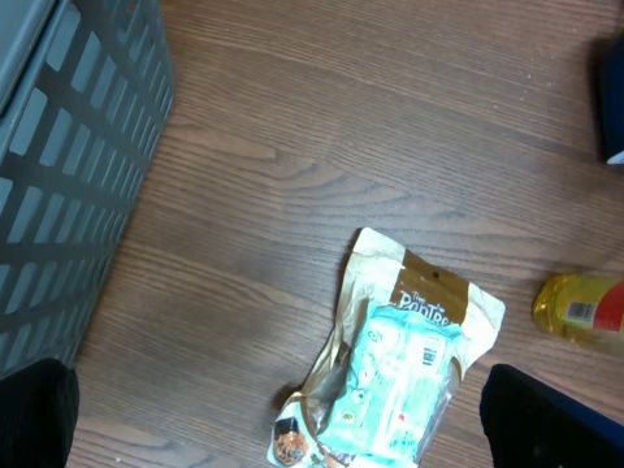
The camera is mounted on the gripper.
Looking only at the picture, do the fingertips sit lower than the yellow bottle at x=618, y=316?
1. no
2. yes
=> 2
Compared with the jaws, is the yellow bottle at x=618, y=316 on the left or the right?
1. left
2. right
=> 2
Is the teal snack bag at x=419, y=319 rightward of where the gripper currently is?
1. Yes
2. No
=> 1
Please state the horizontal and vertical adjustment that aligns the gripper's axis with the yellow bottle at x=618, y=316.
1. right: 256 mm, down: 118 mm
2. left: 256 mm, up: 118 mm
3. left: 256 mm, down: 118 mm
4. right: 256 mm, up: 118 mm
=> 1
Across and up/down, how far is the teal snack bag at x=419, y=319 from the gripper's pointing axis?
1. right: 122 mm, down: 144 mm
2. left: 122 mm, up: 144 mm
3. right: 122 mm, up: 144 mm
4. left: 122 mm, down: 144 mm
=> 1
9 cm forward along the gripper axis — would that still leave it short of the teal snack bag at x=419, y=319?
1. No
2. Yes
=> 2
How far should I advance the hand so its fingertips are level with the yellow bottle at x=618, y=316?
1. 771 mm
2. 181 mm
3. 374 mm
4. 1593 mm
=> 2
